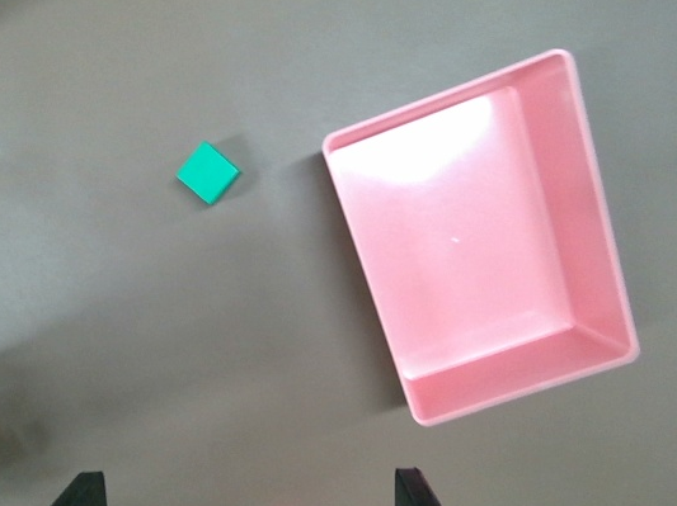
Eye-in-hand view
| lateral correction for the green cube | left |
| Camera frame vertical offset sign from the gripper's centerline for the green cube | up |
| the green cube depth along approach from fingertips | 38.2 cm |
